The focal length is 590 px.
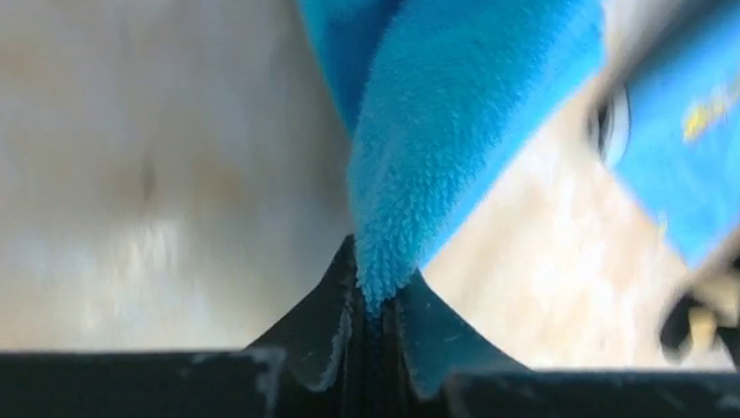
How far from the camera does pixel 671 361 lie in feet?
1.228

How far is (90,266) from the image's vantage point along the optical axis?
5.42 inches

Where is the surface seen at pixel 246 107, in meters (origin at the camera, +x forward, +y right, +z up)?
(0.141, -0.030, 0.025)

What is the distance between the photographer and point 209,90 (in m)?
0.133

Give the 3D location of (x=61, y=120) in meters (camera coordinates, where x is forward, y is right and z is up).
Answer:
(0.119, -0.063, 0.018)

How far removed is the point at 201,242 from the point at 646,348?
29.7cm

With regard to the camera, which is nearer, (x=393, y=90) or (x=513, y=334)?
(x=393, y=90)

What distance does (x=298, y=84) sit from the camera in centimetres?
14.5

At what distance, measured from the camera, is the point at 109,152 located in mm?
128

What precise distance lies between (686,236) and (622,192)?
0.255 feet

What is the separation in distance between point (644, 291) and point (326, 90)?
23.9cm

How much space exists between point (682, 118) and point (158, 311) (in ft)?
0.717

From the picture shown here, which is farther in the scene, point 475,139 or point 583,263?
point 583,263

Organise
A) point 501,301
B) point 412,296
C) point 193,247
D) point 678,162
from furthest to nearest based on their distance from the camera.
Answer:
point 678,162, point 501,301, point 193,247, point 412,296

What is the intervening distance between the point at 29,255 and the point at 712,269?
360 mm

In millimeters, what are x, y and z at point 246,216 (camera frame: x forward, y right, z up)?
(155, -33, -2)

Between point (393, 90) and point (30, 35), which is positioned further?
point (393, 90)

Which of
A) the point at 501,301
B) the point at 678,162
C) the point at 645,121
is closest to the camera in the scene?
the point at 645,121

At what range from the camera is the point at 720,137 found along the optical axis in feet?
0.902

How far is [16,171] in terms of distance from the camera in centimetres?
12.0

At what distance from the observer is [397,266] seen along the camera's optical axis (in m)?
0.114

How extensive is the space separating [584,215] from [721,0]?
0.329ft

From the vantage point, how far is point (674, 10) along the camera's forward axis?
21.3cm
